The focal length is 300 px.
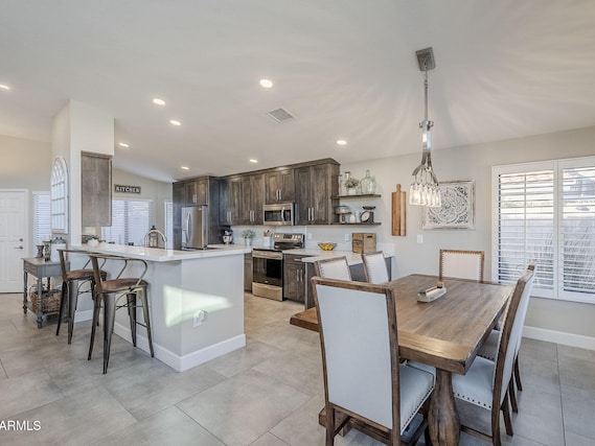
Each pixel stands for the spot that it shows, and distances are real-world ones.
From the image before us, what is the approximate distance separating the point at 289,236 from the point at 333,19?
4.17 metres

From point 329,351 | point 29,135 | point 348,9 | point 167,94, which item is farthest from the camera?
point 29,135

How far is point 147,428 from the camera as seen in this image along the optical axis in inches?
77.1

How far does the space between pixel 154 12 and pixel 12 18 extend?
1.42 m

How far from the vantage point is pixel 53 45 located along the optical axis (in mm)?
2847

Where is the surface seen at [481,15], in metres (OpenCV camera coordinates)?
(1.14, -1.29, 1.85)

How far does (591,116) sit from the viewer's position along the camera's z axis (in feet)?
9.76

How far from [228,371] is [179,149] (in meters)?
4.07

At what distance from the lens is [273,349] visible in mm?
3211

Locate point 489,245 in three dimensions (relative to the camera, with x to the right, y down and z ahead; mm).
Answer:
(2440, 293, 3787)

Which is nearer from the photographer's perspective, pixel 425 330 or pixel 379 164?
pixel 425 330

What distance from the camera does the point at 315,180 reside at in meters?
5.18

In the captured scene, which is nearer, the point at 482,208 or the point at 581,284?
the point at 581,284

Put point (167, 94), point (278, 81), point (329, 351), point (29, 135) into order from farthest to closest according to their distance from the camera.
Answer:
1. point (29, 135)
2. point (167, 94)
3. point (278, 81)
4. point (329, 351)

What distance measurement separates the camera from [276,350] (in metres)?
3.19

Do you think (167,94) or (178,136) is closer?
(167,94)

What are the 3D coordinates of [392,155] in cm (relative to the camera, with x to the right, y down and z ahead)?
(144, -103, 455)

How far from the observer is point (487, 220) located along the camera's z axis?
3.79 metres

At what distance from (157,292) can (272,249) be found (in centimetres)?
285

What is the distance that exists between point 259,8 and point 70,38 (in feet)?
6.22

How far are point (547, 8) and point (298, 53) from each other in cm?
163

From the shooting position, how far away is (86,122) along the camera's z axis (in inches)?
161

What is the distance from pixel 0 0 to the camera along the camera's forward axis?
241 cm
